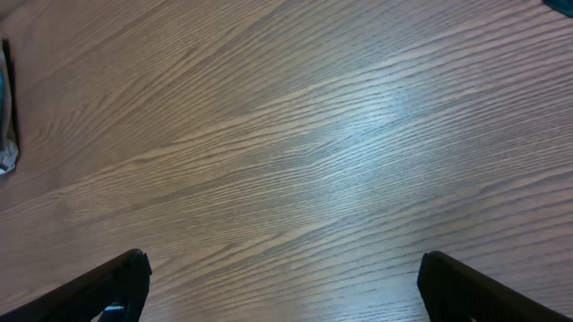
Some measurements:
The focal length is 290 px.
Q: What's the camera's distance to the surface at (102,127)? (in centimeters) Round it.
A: 48 cm
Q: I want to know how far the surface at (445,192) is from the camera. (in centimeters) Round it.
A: 30 cm
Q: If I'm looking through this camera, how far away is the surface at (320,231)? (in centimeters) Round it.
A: 35 cm
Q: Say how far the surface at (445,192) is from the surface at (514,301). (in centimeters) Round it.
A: 27 cm
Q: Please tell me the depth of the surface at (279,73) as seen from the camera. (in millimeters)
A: 372 mm
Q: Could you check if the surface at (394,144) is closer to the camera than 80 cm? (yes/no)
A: yes
